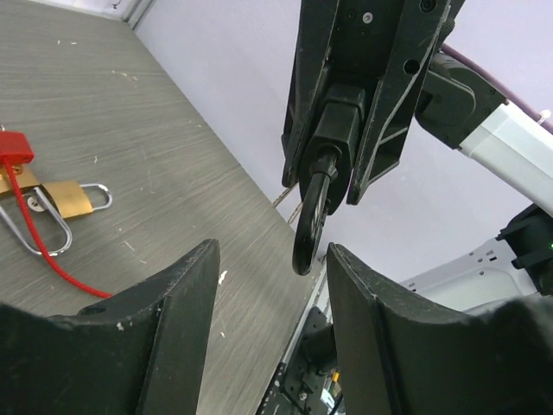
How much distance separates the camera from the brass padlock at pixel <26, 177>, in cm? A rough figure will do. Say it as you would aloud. Thirty-six centimetres
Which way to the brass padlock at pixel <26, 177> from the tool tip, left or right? Left
